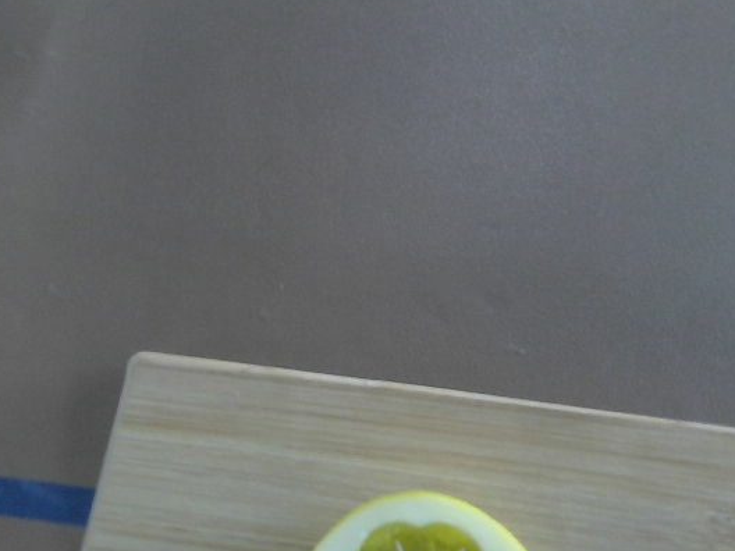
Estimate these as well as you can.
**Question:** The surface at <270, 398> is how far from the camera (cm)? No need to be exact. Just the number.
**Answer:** 17

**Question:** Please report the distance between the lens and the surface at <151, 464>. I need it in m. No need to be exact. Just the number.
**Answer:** 0.16

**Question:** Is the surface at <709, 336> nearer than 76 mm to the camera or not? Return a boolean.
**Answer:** false

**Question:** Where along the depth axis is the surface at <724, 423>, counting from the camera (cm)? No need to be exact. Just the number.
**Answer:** 18

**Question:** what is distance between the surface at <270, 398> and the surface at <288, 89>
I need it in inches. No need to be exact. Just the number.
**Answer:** 4

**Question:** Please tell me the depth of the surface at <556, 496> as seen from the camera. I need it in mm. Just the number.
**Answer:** 160

